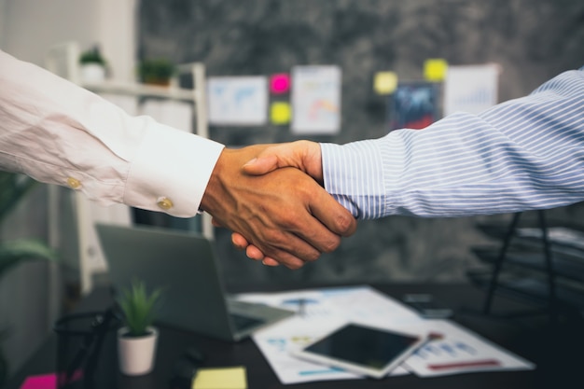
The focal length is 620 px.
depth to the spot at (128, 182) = 112.4 centimetres
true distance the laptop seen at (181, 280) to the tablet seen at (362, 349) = 36.7 centimetres
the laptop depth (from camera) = 119.0 centimetres
